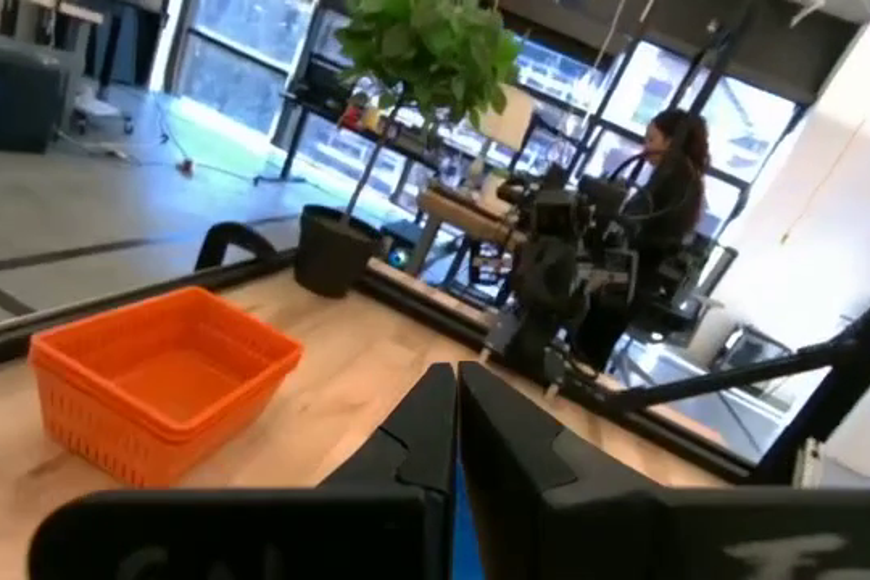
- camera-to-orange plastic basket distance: 39.2 cm
